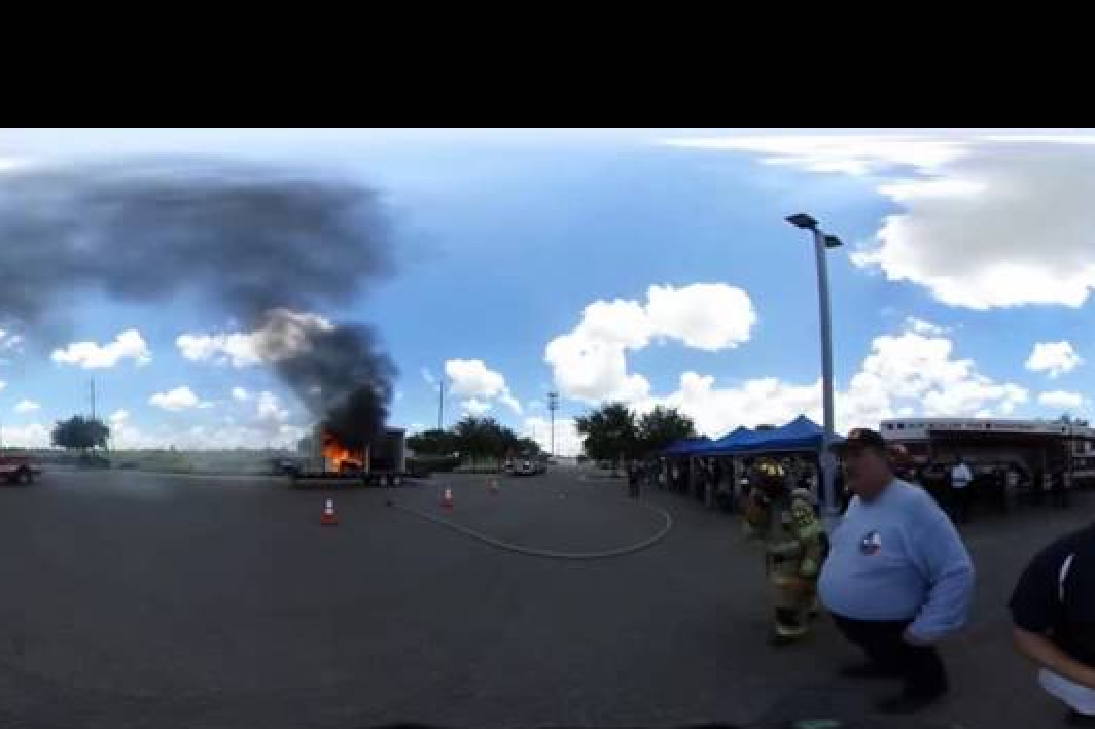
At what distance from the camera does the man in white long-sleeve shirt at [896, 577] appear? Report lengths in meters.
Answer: About 4.97 m from the camera.
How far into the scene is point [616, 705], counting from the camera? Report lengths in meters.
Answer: Point [616, 705] sits about 5.06 m away.
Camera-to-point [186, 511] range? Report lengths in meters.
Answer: Point [186, 511] sits about 5.20 m away.
